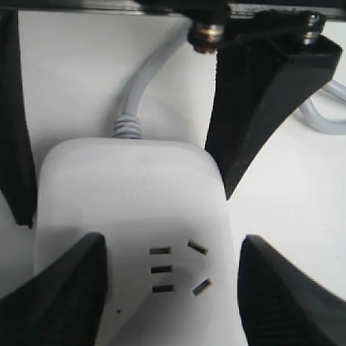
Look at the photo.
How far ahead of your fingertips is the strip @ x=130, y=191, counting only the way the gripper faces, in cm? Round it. 3
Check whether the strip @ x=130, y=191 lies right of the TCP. No.
